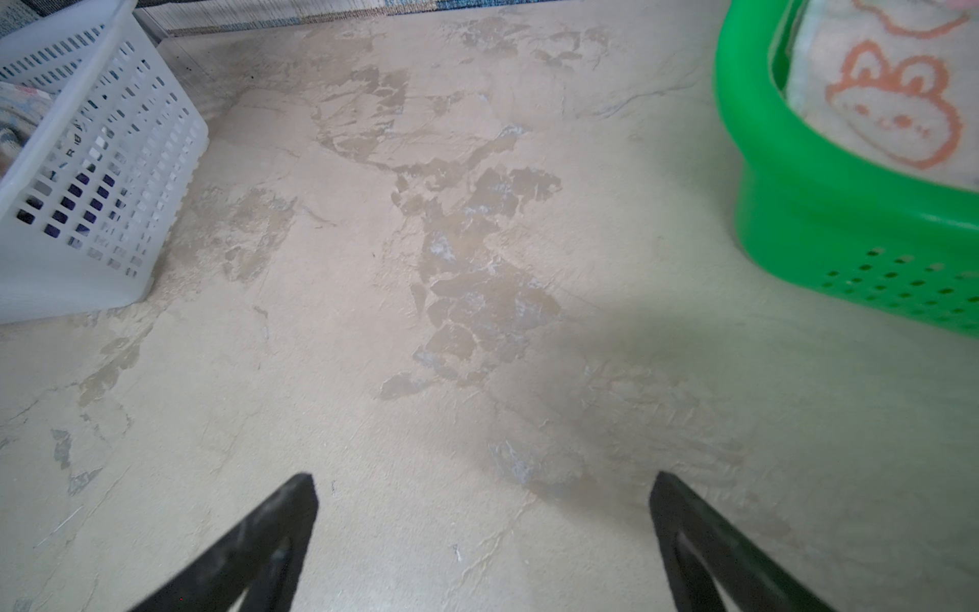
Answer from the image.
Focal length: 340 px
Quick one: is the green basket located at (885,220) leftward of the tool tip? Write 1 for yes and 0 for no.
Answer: 0
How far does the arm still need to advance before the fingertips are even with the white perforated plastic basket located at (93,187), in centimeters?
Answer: The white perforated plastic basket located at (93,187): 20.0 centimeters.
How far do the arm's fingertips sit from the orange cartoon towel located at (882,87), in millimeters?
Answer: I'd put it at 229 millimeters.
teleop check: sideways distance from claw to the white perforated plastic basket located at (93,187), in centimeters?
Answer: Probably 28.2 centimeters left.
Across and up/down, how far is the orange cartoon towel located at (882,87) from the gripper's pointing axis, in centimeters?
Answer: To center the orange cartoon towel located at (882,87) on the tool axis, the gripper moves 17.6 centimeters right and 9.8 centimeters up.
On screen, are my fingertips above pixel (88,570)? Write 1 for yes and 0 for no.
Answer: 1.
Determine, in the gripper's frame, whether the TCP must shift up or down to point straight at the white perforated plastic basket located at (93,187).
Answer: In the tool frame, the vertical direction toward the white perforated plastic basket located at (93,187) is up.
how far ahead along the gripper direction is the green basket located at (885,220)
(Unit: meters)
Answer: Around 0.023 meters to go.
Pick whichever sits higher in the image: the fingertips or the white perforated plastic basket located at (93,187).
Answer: In the image, the white perforated plastic basket located at (93,187) appears higher than the fingertips.
